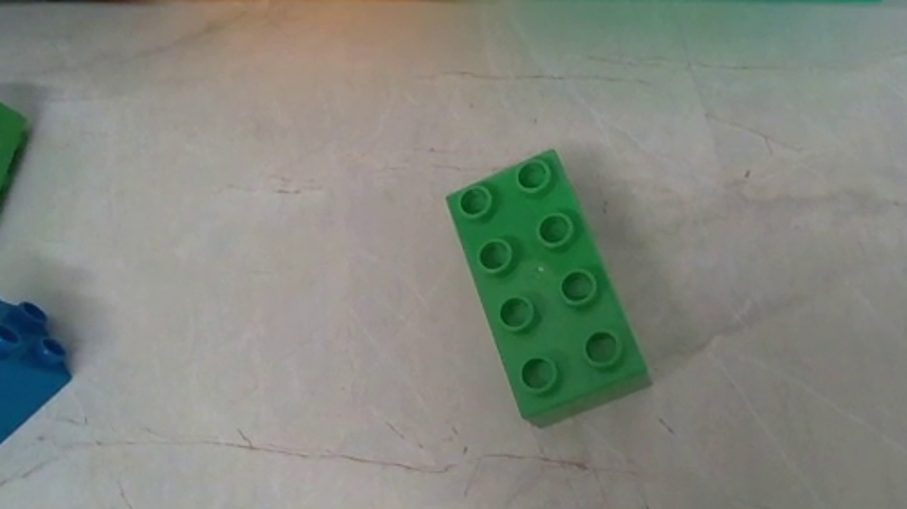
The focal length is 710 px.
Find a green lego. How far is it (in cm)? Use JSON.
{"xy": [568, 347], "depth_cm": 16.8}
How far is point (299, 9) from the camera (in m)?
0.244
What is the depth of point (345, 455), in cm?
19.6
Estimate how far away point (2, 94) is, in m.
0.270
